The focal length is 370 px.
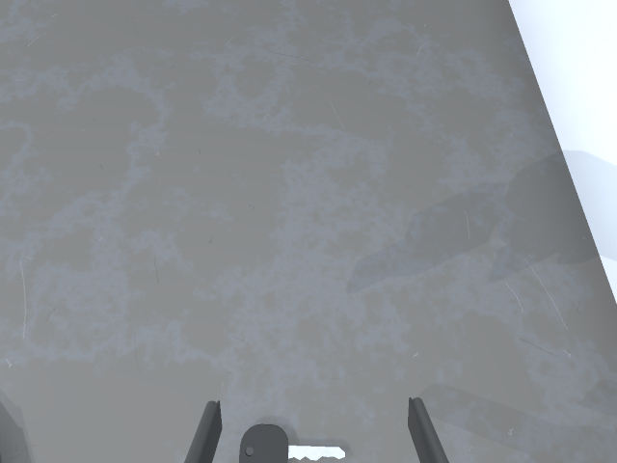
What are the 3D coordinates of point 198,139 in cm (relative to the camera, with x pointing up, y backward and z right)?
(6.5, -26.0, -7.8)

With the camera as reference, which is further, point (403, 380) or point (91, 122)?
point (91, 122)

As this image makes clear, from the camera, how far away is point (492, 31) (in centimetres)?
31.9

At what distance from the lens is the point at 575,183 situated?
0.847 feet

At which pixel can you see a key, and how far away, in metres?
(278, 447), 0.184 metres

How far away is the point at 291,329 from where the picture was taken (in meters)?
0.211

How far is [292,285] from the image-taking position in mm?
221

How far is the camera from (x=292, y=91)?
0.282 m

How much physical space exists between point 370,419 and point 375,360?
3.0cm

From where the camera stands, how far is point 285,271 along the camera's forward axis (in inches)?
8.83

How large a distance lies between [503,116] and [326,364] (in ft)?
0.743

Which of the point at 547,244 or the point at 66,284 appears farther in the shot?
the point at 547,244

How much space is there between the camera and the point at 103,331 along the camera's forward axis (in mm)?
206

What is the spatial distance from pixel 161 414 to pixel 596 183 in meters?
0.296

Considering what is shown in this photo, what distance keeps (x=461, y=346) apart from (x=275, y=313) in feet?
0.355

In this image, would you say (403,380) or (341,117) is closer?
(403,380)

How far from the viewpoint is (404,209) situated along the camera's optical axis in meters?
0.245

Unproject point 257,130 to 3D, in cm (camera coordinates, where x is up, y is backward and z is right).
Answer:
(7.3, -26.6, -3.6)
